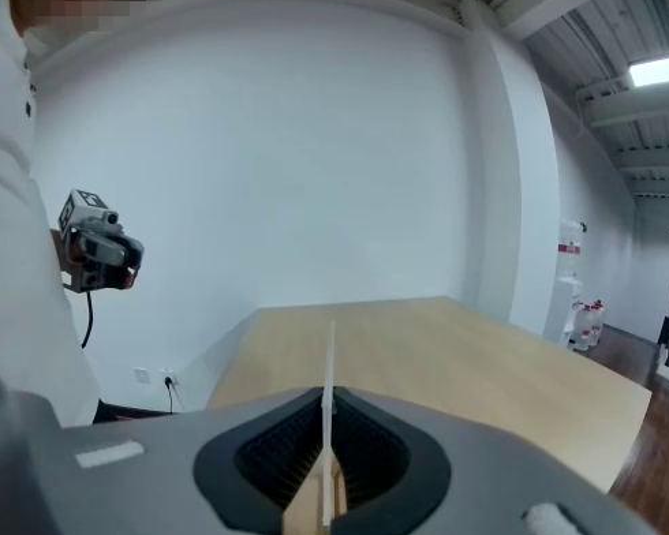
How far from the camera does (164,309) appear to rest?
838 mm

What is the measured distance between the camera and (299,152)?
879 millimetres

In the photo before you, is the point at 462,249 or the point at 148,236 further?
the point at 462,249

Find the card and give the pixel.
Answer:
[328,391]

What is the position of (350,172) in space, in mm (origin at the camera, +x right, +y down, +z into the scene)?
(74, -444, 931)

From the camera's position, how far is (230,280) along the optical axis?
88.9 centimetres

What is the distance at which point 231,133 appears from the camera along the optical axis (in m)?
0.81

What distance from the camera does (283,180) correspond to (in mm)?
882

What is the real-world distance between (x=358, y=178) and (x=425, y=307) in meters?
0.68

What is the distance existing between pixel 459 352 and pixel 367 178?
2.691 feet

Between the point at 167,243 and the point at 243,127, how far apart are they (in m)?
0.64

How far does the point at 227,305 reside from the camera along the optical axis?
0.90 metres

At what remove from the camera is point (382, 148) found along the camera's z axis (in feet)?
3.09

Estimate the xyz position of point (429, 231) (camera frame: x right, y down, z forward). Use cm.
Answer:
(49.9, -19.6, 104.1)

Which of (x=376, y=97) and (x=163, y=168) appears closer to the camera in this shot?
(x=163, y=168)

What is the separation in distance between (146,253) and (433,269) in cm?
147.7

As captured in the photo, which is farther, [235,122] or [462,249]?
[462,249]

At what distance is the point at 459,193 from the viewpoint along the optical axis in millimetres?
1052
